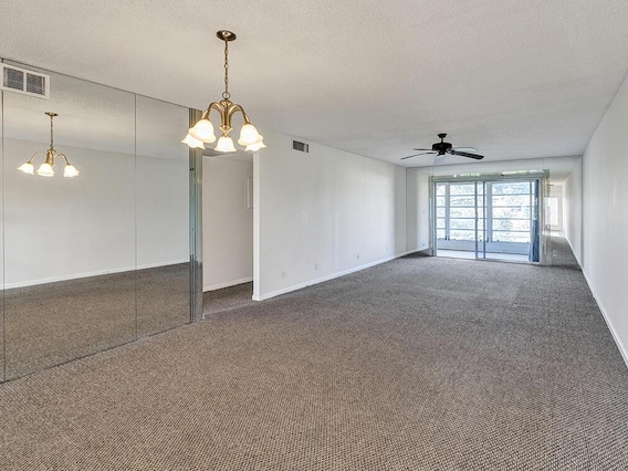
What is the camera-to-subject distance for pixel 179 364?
346cm

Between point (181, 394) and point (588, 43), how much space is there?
4.20 meters

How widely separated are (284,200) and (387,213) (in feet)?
15.1

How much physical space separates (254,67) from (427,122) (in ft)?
9.98

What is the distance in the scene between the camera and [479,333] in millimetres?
4177

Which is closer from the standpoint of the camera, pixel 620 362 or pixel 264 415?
pixel 264 415

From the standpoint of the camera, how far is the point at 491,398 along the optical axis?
2735mm

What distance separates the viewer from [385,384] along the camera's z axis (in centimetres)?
300

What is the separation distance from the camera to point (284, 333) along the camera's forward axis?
428 centimetres

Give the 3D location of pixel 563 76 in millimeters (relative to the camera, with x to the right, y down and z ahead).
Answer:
(2451, -1559, 3534)

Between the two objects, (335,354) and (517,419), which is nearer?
(517,419)

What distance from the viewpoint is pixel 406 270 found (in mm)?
8535

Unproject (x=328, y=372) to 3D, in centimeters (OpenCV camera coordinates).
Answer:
(13, 121, 324)

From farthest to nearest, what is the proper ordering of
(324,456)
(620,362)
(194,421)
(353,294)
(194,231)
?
(353,294), (194,231), (620,362), (194,421), (324,456)

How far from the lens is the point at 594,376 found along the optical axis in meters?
3.06

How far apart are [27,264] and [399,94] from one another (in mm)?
4257

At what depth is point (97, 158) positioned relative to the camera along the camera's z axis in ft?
13.6

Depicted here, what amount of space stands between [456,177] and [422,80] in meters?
7.91

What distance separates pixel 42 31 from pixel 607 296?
252 inches

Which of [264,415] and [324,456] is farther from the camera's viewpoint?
[264,415]

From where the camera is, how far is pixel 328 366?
336 centimetres

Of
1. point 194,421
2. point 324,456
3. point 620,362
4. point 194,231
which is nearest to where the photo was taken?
point 324,456

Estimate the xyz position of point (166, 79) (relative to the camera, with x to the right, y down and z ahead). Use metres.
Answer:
(-1.48, -1.57, 3.70)
